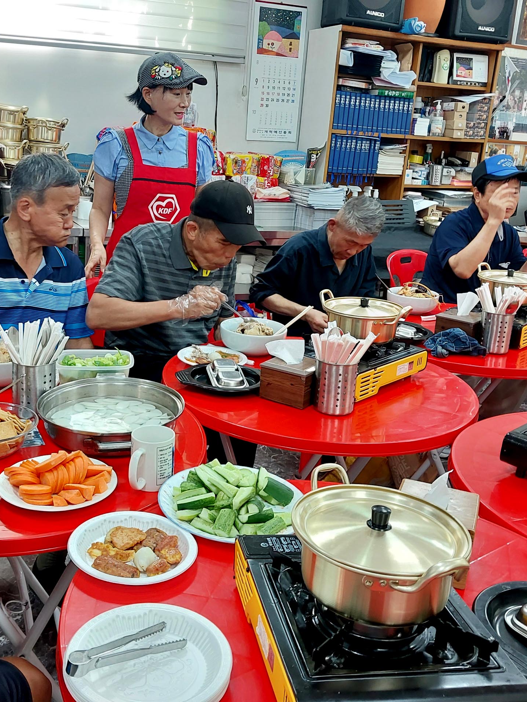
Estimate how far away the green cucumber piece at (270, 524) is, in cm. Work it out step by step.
Opposite edges: (257, 534), (281, 517)
Real size ≈ 6.1 cm
Apparent size = √((281 - 257)² + (534 - 517)²) = 29 px
Focal length ≈ 660 px
Depth = focal length × real size / apparent size = 660 × 6.1 / 29 = 138.8 cm
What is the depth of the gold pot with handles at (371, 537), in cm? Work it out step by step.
Opposite edges: (292, 519), (465, 576)
Real size ≈ 25.9 cm
Apparent size = √((465 - 292)² + (576 - 519)²) = 182 px
Depth = focal length × real size / apparent size = 660 × 25.9 / 182 = 93.9 cm
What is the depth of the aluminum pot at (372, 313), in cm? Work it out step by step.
Opposite edges: (320, 292), (410, 312)
Real size ≈ 32.3 cm
Apparent size = √((410 - 320)² + (312 - 292)²) = 92 px
Depth = focal length × real size / apparent size = 660 × 32.3 / 92 = 231.7 cm
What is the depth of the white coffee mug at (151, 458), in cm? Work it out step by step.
Opposite edges: (151, 425), (151, 491)
Real size ≈ 15.2 cm
Apparent size = 491 - 425 = 66 px
Depth = focal length × real size / apparent size = 660 × 15.2 / 66 = 152.0 cm
